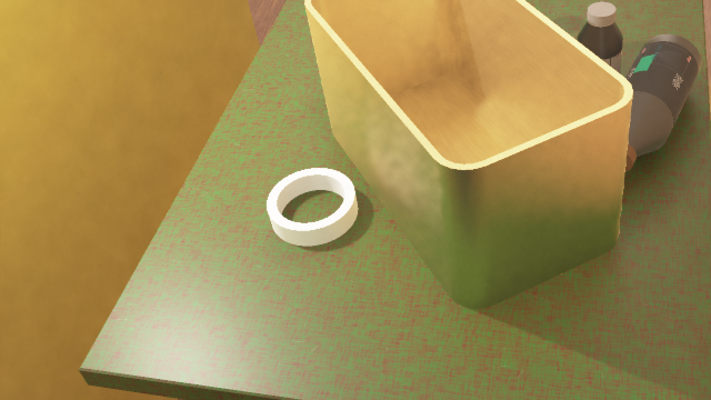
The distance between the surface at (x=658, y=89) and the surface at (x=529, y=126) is 14.0cm.
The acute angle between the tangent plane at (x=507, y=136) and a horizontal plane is 0°.
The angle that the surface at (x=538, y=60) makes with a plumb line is 0°.
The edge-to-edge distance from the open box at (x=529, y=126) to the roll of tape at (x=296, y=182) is 2.2cm.
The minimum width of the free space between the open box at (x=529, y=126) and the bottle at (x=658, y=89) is 2.6cm.
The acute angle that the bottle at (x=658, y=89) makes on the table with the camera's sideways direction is 60°.
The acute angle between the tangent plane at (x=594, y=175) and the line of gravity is 0°.
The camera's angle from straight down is 47°.
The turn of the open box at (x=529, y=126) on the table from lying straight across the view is 66°.
